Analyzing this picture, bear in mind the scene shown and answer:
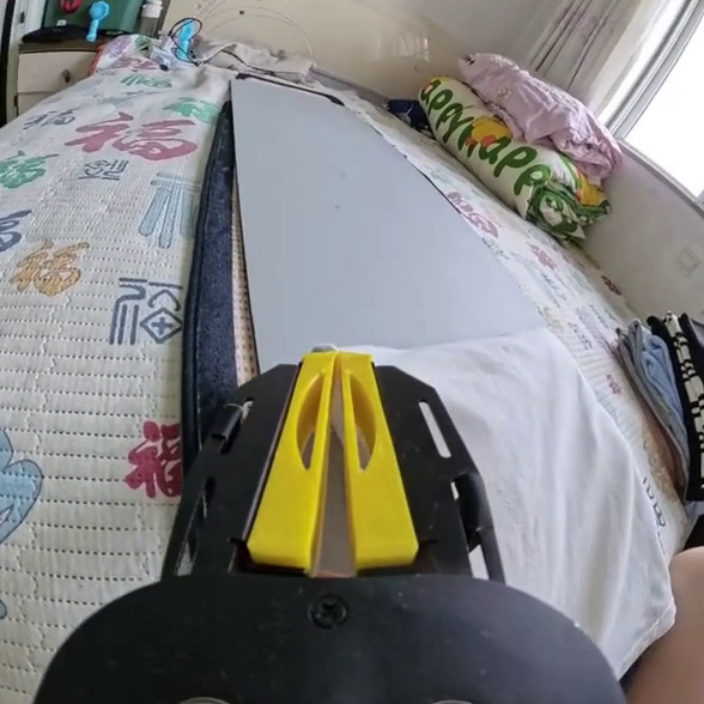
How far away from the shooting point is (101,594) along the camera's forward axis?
0.131m

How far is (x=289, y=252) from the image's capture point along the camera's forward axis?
1.219ft

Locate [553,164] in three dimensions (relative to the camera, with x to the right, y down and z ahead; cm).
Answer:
(86.9, -79.1, 115.6)

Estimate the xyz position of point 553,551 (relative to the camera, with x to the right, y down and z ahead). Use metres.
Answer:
(0.161, 0.157, 0.212)

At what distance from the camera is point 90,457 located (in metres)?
0.176

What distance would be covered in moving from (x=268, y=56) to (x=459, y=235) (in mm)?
1565

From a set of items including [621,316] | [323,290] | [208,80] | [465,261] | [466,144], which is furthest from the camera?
[466,144]

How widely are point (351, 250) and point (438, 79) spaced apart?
194.9cm

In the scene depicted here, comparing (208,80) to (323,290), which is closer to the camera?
(323,290)

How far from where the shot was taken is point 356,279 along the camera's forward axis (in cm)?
39.2

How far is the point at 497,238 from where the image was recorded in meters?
0.813

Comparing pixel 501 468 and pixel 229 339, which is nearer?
pixel 501 468

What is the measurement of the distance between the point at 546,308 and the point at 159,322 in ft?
2.360

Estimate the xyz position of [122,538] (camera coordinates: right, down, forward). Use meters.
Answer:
(-0.140, 0.116, 0.158)

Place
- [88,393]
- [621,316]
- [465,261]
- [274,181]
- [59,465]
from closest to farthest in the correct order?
1. [59,465]
2. [88,393]
3. [274,181]
4. [465,261]
5. [621,316]

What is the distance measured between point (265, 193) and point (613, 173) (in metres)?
1.901

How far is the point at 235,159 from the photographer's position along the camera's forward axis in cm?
48.7

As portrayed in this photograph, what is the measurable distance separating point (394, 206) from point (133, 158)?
46.5cm

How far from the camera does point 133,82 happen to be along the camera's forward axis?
2.218 feet

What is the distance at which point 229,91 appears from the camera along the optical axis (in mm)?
845

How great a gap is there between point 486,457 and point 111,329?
31.0cm

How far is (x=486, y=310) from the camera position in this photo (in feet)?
1.584

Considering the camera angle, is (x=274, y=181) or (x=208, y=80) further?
(x=208, y=80)
